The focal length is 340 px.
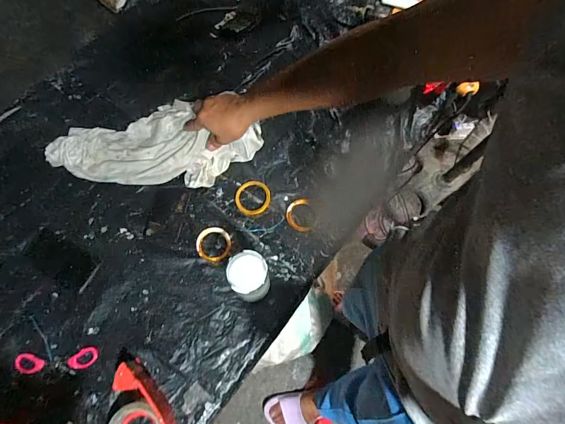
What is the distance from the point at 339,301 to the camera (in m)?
1.243

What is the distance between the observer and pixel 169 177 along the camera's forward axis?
0.695 meters

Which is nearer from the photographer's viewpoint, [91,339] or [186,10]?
[91,339]

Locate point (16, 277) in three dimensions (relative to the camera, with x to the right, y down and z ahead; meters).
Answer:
(-0.531, 0.131, 0.644)

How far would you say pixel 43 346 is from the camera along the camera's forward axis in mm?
599

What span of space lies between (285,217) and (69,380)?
49.2 centimetres

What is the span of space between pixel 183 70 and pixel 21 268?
1.869 feet

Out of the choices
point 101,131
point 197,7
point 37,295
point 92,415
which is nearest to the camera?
point 92,415

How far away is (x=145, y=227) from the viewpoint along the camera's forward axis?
2.246 ft

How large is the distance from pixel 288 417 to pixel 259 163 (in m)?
0.882

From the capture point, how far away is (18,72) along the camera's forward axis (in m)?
0.767

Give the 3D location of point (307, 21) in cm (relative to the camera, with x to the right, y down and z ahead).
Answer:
(6.3, -48.7, 88.0)

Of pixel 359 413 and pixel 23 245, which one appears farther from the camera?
pixel 359 413

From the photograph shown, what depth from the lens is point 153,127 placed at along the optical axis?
0.707m

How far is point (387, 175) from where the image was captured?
2.429 ft

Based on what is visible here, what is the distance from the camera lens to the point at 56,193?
712 millimetres

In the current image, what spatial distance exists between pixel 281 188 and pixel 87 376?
0.504m

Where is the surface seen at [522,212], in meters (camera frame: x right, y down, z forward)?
(0.145, 0.000, 0.219)

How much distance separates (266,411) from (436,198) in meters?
0.979

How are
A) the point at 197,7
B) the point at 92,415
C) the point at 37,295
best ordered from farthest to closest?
the point at 197,7 → the point at 37,295 → the point at 92,415

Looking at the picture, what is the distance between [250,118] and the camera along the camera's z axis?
1.791ft

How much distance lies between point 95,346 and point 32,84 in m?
0.641
